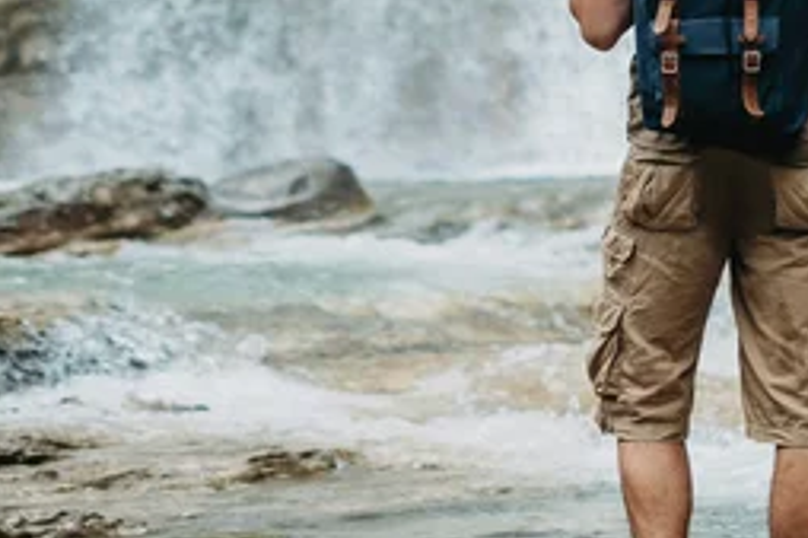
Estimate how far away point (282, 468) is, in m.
6.914
